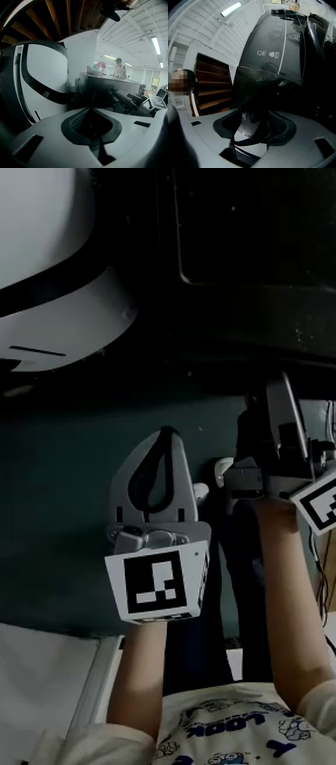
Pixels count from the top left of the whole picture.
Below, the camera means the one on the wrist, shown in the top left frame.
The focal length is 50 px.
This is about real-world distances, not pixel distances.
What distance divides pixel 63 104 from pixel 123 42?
10.299 feet

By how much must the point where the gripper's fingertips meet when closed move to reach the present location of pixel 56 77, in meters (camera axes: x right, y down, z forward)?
(-0.199, -0.093, 0.203)

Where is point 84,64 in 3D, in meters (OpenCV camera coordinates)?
(-0.001, -0.636, 1.558)

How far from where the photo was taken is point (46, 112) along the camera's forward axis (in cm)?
28.4

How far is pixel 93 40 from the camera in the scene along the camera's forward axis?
135.5cm

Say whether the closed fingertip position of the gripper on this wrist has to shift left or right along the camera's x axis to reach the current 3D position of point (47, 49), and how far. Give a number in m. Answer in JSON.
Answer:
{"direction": "left", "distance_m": 0.240}

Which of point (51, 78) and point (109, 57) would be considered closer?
point (51, 78)

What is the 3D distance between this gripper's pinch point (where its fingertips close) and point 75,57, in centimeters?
162.0

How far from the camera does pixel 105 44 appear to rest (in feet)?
6.856

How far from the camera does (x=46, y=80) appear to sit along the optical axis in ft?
0.883

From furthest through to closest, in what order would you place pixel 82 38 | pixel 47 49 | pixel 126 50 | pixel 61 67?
pixel 126 50 > pixel 82 38 > pixel 61 67 > pixel 47 49

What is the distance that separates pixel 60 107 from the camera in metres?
0.357

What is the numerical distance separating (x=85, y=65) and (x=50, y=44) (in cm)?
140.6

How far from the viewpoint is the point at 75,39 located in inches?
49.05

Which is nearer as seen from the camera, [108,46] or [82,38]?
[82,38]

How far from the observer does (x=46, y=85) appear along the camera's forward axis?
0.275 metres

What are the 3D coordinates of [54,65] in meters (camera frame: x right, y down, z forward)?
(-0.185, -0.115, 0.281)

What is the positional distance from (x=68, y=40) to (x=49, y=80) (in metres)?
1.649

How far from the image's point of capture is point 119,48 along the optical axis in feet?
6.803

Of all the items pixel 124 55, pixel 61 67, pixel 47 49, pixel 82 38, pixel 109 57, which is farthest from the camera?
pixel 109 57

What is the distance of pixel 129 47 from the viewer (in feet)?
5.489

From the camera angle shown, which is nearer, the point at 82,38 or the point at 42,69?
the point at 42,69

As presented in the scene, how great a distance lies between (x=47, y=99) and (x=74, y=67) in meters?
1.391

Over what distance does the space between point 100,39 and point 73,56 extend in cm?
127.3

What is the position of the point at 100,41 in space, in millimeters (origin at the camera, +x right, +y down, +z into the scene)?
(694, -1901, 1707)

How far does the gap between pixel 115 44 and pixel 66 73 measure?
10.009ft
